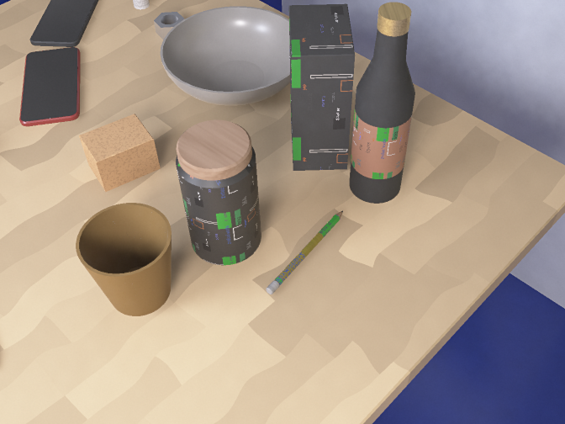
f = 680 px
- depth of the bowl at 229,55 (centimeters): 95.6
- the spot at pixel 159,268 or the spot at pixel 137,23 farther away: spot at pixel 137,23
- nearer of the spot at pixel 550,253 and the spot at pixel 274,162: spot at pixel 274,162
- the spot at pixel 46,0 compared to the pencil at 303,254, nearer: pencil at 303,254
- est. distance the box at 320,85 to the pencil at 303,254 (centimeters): 17.9
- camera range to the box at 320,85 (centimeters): 71.6
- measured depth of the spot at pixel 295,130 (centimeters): 76.4
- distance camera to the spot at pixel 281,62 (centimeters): 93.2
